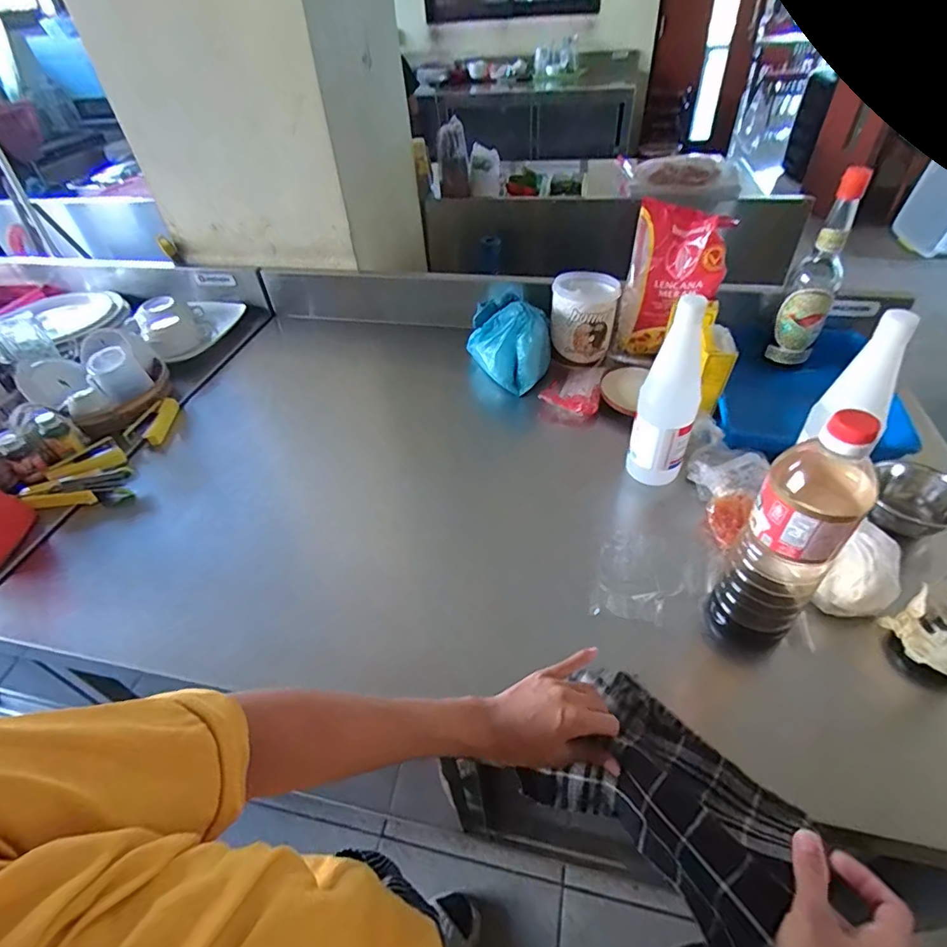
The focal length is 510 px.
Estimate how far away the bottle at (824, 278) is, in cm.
76.9
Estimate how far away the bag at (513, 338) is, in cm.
86.4
